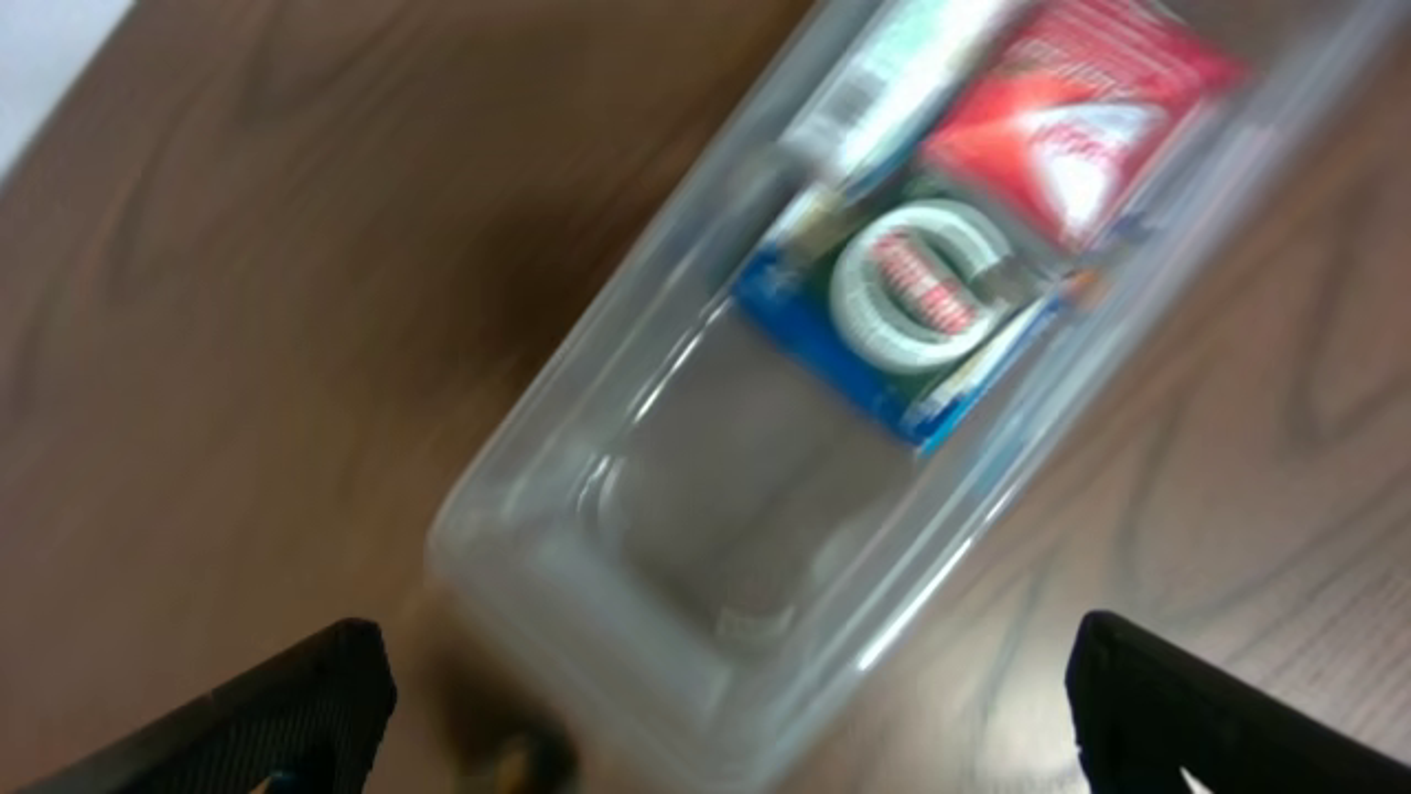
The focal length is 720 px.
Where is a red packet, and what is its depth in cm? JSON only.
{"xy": [1105, 84], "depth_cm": 22.6}
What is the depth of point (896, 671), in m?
0.296
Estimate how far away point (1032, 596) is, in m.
0.290
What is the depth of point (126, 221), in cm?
37.4
